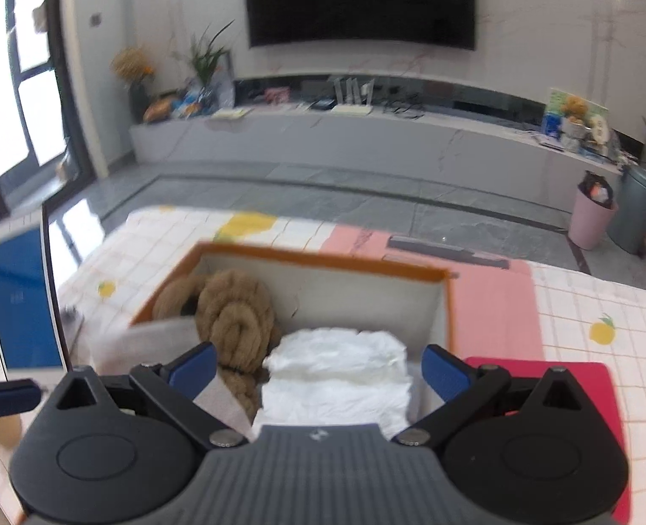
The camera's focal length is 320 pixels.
Operator: What's the depth of the white wad at pixel (337, 379) in this frame?
Options: 0.217 m | 0.415 m
Robot: 0.217 m
Operator: Is the spot at (234, 186) or is the spot at (311, 402) the farther one from the camera?
Options: the spot at (311, 402) | the spot at (234, 186)
Robot: the spot at (234, 186)
Operator: When you look at this picture and think about how far things are from the camera, which would you say is nearer, the spot at (178, 450) or the spot at (560, 290)?
Options: the spot at (178, 450) | the spot at (560, 290)
Robot: the spot at (178, 450)
Operator: How far does the spot at (445, 190) lie from the point of view of this shot?
Options: 2.933 m | 1.397 m
Robot: 1.397 m
Operator: Estimate how far from the lens the spot at (554, 467) is.
Options: 0.018 m | 0.039 m
Robot: 0.039 m
